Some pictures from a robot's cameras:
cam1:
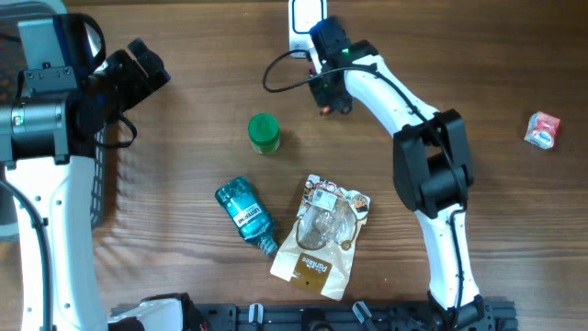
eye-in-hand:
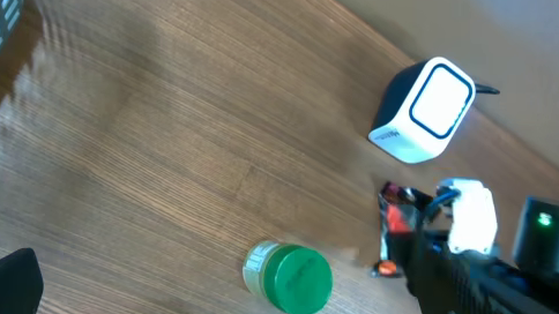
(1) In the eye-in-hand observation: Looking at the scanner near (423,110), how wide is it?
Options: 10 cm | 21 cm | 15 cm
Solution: 10 cm
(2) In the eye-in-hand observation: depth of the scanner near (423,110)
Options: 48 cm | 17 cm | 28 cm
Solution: 48 cm
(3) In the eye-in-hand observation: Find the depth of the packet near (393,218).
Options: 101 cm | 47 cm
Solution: 47 cm
